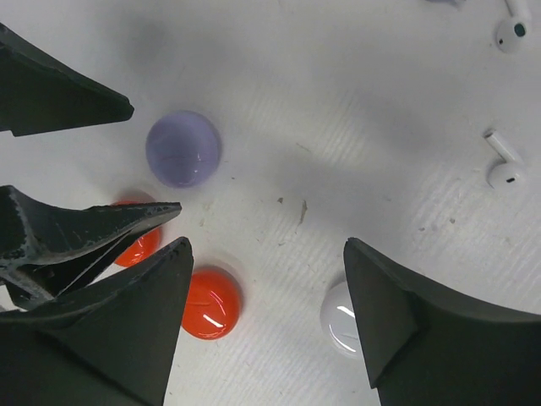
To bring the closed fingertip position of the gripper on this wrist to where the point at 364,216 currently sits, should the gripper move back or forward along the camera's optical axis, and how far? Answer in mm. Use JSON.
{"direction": "forward", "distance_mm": 49}

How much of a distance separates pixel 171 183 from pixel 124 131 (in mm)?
56

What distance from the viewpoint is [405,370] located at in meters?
0.08

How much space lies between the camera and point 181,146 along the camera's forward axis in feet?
0.69

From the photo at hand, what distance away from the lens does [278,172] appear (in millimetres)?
209

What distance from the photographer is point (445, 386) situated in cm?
6.8

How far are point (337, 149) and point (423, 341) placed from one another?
0.452 ft

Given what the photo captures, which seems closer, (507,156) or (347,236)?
(507,156)

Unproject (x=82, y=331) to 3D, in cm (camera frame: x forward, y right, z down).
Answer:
(6.3, -3.7, 2.5)

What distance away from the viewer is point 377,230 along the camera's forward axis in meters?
0.20

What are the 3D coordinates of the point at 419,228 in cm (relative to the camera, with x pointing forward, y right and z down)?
(19.0, 8.6, 1.4)

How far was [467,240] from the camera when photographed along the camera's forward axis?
0.18 metres

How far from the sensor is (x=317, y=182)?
0.20m

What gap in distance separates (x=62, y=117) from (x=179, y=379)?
21.1 cm

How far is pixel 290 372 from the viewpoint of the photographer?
232 mm

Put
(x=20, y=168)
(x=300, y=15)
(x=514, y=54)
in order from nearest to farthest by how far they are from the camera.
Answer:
1. (x=514, y=54)
2. (x=300, y=15)
3. (x=20, y=168)

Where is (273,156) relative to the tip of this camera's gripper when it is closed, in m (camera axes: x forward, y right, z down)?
(0.059, 0.002, -0.049)

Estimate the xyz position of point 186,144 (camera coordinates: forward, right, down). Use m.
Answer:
(0.210, -0.055, -0.039)

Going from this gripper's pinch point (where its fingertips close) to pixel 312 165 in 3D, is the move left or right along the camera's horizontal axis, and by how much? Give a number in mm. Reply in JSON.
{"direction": "right", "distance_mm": 26}

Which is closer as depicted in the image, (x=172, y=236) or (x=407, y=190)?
(x=407, y=190)

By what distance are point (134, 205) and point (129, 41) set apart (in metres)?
0.13

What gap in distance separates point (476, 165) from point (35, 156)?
1.045 feet

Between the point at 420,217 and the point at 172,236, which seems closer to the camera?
the point at 420,217

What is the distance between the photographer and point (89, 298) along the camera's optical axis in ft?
0.26

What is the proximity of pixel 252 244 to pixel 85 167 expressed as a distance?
146mm

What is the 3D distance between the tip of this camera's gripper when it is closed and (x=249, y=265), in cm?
8.2

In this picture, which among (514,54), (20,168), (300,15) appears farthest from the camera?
(20,168)
